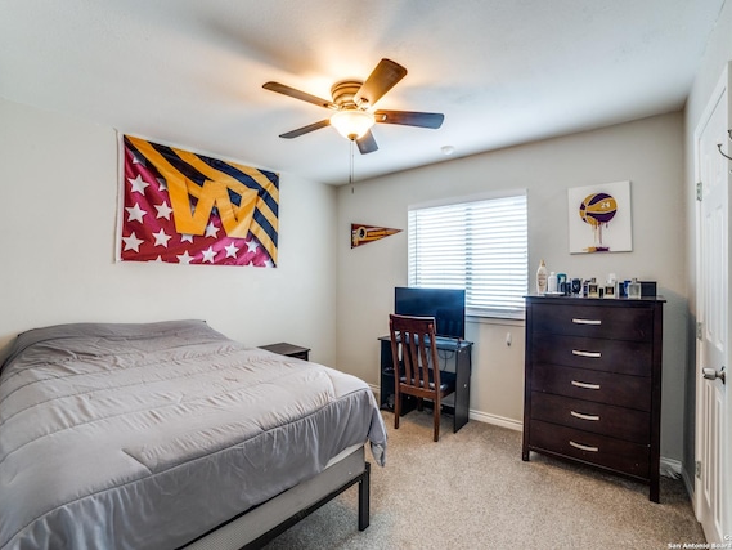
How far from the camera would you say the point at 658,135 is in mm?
2561

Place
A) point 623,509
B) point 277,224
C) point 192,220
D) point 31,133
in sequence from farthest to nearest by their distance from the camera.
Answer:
point 277,224 > point 192,220 > point 31,133 > point 623,509

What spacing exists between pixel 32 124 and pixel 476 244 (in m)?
3.61

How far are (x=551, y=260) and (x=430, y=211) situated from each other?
1311 millimetres

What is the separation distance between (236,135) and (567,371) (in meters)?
3.10

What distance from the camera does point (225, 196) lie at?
3.54m

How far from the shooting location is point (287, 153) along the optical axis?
11.3ft

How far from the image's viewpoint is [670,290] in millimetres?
2518

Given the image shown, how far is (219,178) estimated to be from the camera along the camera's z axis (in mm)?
3488

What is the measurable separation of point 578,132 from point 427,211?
1.49m

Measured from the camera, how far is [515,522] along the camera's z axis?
198 cm

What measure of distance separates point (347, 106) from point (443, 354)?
8.13 feet

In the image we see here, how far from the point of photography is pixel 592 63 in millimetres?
1954

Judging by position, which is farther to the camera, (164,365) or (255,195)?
(255,195)

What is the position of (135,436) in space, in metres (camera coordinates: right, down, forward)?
(-0.83, 0.58, 1.30)

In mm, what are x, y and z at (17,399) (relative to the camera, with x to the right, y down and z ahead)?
(-1582, 566, 1641)

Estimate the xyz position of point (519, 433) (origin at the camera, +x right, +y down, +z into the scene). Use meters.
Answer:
(1.33, 1.37, 3.12)

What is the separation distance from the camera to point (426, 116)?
82.0 inches

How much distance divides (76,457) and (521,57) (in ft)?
8.43

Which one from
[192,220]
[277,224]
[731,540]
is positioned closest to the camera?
[731,540]

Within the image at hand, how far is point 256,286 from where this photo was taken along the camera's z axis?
12.6 ft

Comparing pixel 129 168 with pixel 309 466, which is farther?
pixel 129 168
